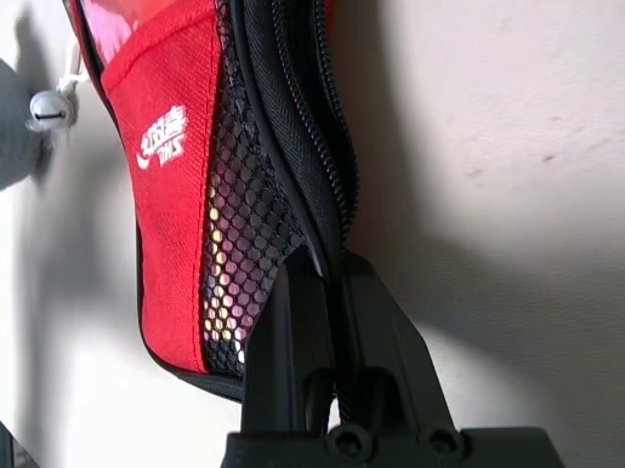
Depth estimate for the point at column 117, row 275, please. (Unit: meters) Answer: 0.266 m
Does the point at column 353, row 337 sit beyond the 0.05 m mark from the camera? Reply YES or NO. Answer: YES
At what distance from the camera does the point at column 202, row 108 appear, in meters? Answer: 0.141 m
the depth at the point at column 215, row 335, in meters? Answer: 0.143 m
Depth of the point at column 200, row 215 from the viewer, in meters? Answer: 0.147 m
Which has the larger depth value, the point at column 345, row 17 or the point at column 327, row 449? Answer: The point at column 345, row 17
